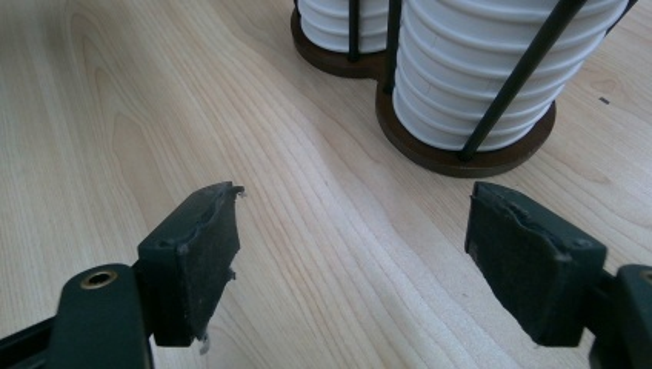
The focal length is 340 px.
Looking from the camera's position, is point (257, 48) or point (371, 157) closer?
point (371, 157)

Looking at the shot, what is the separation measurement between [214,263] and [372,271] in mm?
110

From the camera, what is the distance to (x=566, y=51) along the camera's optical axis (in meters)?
0.126

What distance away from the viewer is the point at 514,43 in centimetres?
12.2

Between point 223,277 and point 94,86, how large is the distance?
252 mm

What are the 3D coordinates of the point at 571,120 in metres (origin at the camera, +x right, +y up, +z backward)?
(0.153, 0.039, -0.206)

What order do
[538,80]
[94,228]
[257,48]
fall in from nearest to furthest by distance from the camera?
1. [538,80]
2. [94,228]
3. [257,48]

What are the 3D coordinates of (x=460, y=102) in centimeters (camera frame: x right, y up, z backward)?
(6.3, 3.8, -15.5)

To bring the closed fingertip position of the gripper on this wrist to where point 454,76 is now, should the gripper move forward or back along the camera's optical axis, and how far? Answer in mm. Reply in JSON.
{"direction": "forward", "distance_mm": 34}

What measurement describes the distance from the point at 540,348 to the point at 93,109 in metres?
0.318

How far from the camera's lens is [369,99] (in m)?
0.228

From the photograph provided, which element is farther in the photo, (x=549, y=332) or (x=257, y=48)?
(x=257, y=48)

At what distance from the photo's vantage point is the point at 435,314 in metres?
0.162

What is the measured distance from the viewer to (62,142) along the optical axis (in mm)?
237

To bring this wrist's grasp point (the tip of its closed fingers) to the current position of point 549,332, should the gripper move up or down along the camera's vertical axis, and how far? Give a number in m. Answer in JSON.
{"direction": "down", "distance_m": 0.024}

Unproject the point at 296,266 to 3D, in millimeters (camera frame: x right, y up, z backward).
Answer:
(-16, -44, -180)

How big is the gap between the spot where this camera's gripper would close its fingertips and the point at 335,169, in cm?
9.4

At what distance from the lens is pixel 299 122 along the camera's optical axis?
225mm

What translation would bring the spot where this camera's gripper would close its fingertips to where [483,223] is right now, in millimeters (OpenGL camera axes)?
(34, -4, 22)

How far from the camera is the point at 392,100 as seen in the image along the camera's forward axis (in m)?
0.209

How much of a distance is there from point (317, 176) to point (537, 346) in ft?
0.457

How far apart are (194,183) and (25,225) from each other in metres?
0.109

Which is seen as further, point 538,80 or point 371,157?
point 371,157

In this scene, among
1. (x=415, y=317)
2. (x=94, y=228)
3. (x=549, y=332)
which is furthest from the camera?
(x=94, y=228)

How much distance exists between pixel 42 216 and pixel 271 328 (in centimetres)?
16.7

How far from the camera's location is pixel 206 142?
224 millimetres

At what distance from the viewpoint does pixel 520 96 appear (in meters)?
0.145
